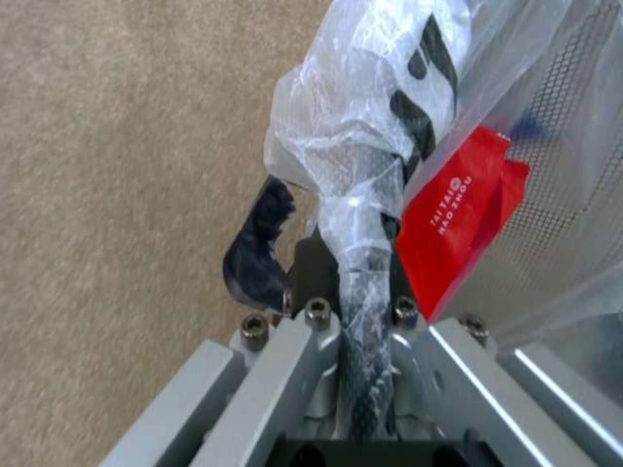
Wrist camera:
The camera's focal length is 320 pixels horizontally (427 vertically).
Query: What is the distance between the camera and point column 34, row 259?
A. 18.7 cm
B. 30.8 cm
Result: B
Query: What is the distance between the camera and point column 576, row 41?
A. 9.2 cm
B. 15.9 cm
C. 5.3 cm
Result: B
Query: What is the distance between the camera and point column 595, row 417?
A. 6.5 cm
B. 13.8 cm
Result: A
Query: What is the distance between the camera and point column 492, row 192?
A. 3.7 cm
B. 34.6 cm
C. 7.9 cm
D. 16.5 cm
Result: D
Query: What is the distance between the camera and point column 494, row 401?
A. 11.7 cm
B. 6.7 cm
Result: B
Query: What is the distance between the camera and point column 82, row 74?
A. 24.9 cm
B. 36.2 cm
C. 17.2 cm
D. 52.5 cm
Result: B
